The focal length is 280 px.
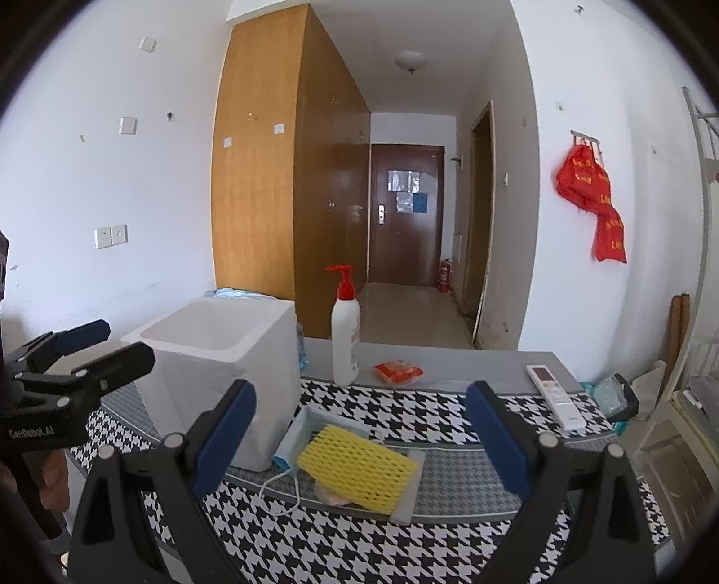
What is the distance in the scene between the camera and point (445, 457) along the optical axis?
0.983ft

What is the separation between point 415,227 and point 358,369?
137.56 inches

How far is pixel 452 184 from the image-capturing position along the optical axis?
339.7 centimetres

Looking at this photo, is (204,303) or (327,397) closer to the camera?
(204,303)

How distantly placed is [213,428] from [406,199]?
3892mm

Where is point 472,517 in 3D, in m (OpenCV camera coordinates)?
(0.120, 0.225, 0.210)

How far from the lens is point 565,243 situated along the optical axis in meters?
1.07

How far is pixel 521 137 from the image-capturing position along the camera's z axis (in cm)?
114.1

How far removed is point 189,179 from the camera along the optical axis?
123.9cm

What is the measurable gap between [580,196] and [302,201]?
1513 mm

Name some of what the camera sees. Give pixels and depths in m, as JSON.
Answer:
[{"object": "sleeve", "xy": [359, 467], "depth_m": 0.240}]

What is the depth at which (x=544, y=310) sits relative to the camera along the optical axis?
1201 millimetres

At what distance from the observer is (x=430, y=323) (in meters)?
2.64

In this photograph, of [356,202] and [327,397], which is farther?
[356,202]

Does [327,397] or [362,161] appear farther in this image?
[362,161]

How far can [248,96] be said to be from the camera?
1.20 metres

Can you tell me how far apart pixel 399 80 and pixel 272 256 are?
2430mm

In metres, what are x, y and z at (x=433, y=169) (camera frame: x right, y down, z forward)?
(1.021, -1.887, 3.378)
